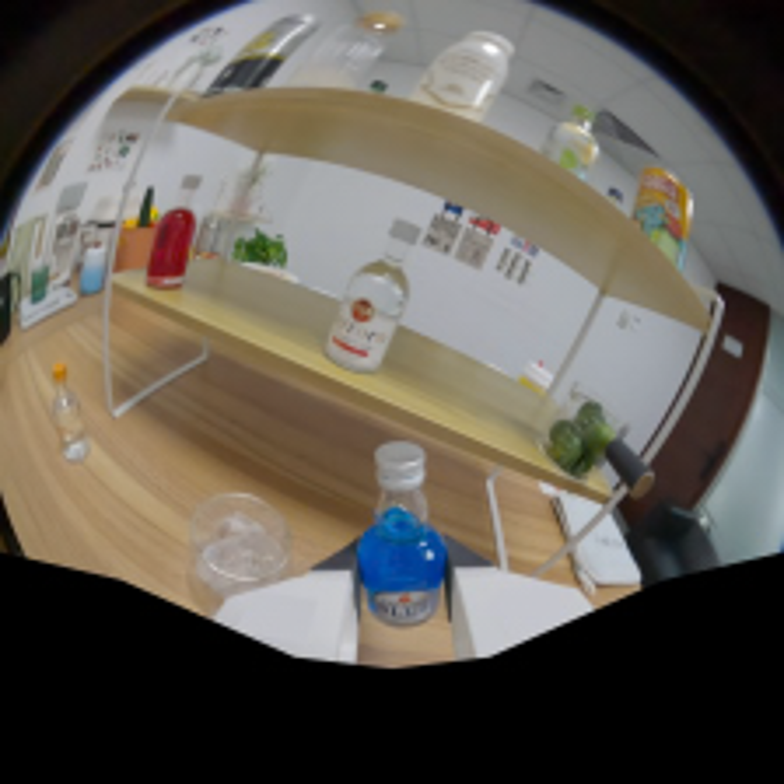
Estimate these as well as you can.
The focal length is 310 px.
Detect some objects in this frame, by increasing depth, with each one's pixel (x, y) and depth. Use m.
clear glass cup: [239, 540], 0.163 m
red liquid bottle: [173, 239], 0.168 m
clear glass bottle: [376, 299], 0.171 m
clear glass jar: [575, 439], 0.184 m
wooden two-tier shelf: [428, 386], 0.222 m
white notebook: [603, 554], 0.336 m
clear glass bottle: [208, 236], 0.537 m
green potted plant: [260, 250], 1.200 m

